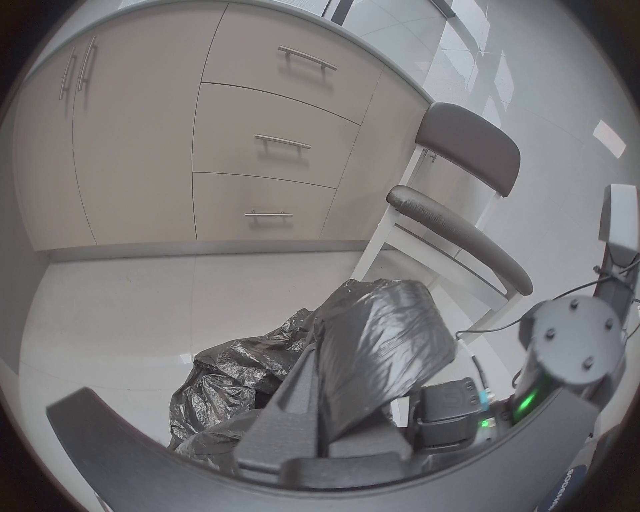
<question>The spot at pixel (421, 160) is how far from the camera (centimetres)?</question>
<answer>61.2</answer>
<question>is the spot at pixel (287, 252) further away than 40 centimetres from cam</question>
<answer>yes</answer>
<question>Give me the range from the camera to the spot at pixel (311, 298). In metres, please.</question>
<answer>0.606</answer>
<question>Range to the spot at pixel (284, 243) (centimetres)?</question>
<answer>70.8</answer>
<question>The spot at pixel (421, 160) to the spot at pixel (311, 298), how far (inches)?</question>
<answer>28.7</answer>
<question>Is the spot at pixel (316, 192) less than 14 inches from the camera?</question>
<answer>no</answer>
